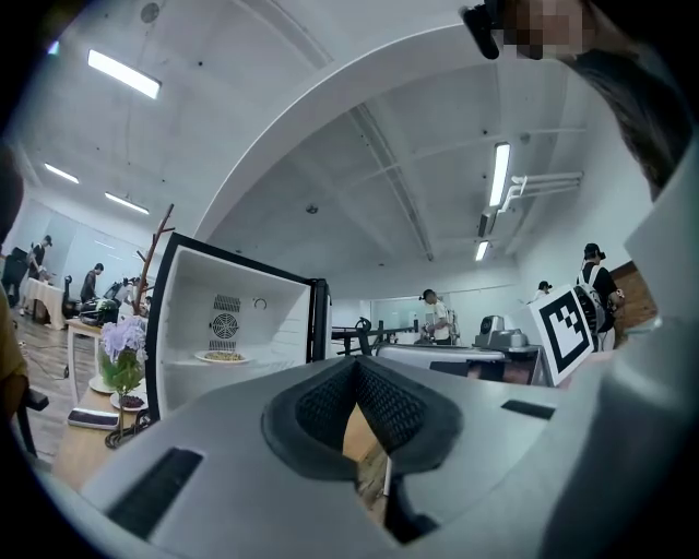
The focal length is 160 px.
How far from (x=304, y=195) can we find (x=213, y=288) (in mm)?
2907

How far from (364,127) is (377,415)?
2.529 metres

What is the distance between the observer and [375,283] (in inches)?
218.53

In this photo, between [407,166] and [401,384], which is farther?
[407,166]

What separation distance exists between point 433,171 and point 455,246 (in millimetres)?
2927

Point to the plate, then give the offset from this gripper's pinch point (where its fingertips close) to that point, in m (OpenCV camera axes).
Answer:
(224, 357), offset (-0.301, 0.131, 0.194)

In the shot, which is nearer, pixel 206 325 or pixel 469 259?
pixel 206 325

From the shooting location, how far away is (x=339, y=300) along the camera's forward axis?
5.578 metres

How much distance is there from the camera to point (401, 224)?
144.67 inches

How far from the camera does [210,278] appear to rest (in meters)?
0.385

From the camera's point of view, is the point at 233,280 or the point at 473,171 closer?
the point at 233,280

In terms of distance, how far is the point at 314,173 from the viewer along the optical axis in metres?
2.387

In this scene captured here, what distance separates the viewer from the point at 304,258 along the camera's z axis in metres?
5.010

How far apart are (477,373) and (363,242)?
173.17 inches

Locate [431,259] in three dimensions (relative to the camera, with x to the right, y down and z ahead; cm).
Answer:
(273.7, -64.1, 524.8)

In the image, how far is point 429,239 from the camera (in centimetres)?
421.6

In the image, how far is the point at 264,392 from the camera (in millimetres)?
62

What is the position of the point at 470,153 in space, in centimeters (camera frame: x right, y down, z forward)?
(182.4, -192.0, 183.7)
